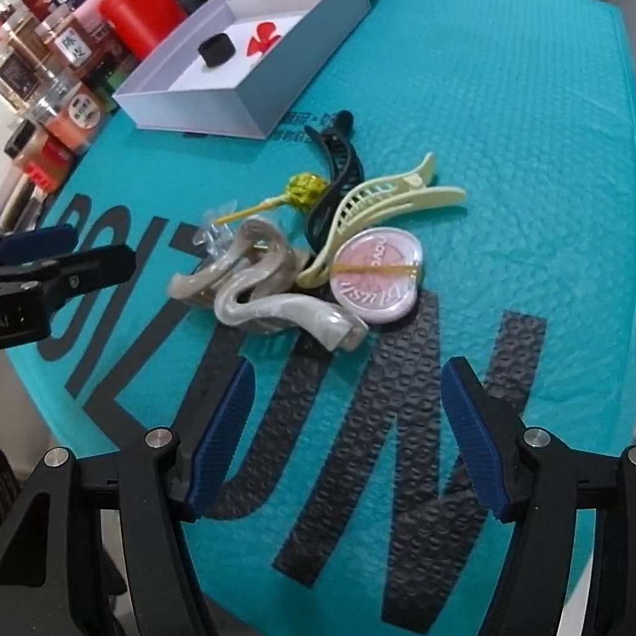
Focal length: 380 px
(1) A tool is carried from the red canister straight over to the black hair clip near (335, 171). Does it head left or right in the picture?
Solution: Right
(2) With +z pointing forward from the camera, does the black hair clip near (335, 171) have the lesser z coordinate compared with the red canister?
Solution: Yes
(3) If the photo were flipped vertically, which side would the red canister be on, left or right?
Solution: Left
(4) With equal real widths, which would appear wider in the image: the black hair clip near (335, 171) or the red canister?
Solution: The black hair clip
